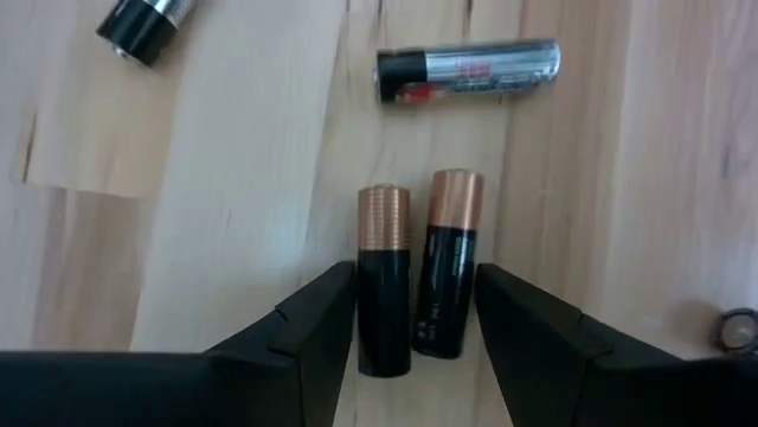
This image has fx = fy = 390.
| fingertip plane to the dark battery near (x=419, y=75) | 1.5 cm |
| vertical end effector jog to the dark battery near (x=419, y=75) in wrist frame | Up: 5.6 cm |
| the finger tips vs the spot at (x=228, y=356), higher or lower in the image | Higher |
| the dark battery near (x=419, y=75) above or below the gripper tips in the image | Above |
